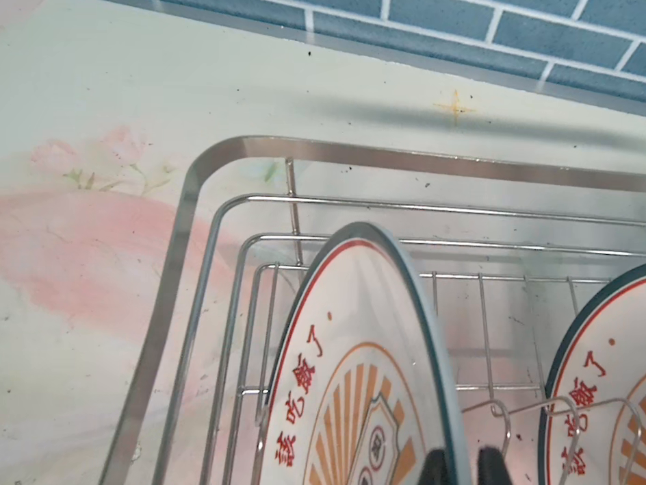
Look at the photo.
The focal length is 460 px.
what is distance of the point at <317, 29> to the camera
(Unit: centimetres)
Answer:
About 41.8 centimetres.
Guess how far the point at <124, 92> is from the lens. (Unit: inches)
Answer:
About 14.5 inches.
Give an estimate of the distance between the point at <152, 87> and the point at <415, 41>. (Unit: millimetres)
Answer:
About 209 millimetres.
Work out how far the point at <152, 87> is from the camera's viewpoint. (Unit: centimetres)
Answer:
About 37.1 centimetres.
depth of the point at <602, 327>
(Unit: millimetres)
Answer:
About 202 millimetres.
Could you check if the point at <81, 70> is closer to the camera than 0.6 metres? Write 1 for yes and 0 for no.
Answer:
1
